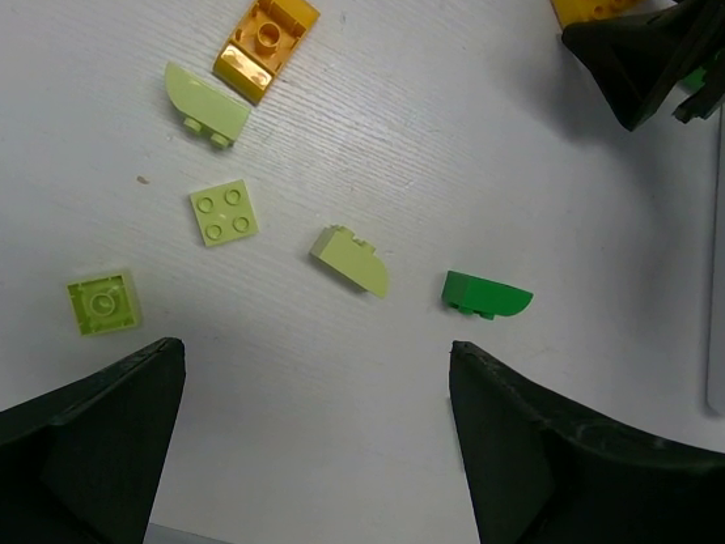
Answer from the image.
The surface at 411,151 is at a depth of 33.4cm.
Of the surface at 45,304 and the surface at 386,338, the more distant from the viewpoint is the surface at 386,338.
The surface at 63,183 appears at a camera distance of 28.1cm.
